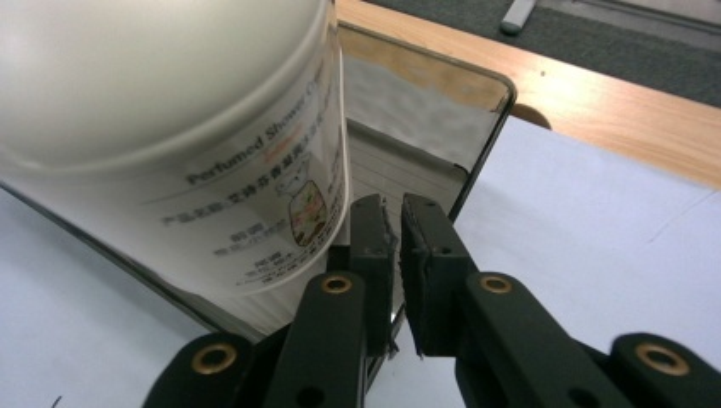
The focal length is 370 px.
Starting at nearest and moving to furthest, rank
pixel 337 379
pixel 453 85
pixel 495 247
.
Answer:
pixel 337 379, pixel 453 85, pixel 495 247

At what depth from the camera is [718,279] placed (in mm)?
196

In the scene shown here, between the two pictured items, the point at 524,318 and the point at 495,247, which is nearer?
the point at 524,318

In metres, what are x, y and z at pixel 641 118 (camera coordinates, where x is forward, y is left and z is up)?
(0.273, -0.210, 0.064)

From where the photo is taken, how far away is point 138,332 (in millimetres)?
196

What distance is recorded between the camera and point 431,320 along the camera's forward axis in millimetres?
78

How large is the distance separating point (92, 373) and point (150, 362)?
29mm

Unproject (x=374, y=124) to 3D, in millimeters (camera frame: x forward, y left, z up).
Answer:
(247, -10, 52)

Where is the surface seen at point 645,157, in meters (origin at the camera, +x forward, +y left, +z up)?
(0.256, -0.199, 0.032)

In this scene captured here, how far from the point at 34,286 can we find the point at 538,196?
0.30m

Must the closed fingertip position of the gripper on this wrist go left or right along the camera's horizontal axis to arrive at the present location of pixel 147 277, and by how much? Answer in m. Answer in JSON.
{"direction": "left", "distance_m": 0.130}

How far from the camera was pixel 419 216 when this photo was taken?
0.09m

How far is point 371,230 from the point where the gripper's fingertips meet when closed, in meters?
0.02

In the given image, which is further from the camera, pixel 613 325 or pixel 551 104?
pixel 551 104

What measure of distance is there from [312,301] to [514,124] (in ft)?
0.75

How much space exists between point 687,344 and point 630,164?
10.8 centimetres

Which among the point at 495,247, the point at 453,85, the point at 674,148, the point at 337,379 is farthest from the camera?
the point at 674,148

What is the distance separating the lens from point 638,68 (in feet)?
3.66

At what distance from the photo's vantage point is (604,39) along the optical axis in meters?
1.18

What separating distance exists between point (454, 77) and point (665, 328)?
0.17m

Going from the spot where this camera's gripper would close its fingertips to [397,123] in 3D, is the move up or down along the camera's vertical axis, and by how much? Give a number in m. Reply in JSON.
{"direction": "up", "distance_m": 0.057}

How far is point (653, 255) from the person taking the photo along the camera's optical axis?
204mm

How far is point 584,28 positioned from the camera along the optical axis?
120.4cm

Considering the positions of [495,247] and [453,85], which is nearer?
[453,85]

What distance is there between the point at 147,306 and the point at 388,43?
0.19 metres

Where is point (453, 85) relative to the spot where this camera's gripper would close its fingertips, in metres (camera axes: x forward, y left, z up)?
(0.075, -0.038, 0.066)

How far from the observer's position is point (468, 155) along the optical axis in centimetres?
22.1
